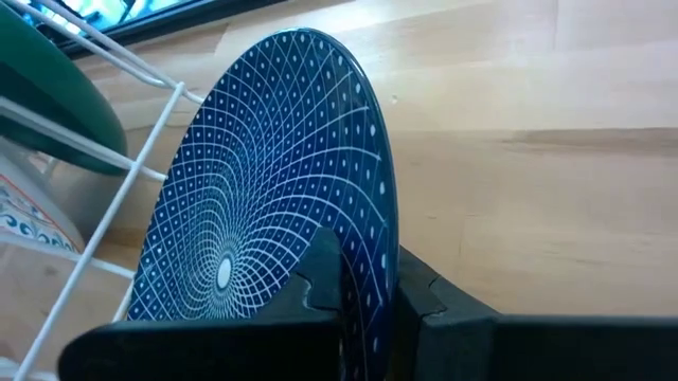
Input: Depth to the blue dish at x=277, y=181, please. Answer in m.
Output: ~0.147 meters
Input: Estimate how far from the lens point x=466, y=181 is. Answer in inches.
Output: ~5.8 inches
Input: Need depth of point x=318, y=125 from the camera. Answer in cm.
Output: ~12.4 centimeters
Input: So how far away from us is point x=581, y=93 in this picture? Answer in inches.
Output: ~5.6 inches
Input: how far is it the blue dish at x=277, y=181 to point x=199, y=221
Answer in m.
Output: ~0.064 meters
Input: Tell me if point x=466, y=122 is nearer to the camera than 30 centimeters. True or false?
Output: true
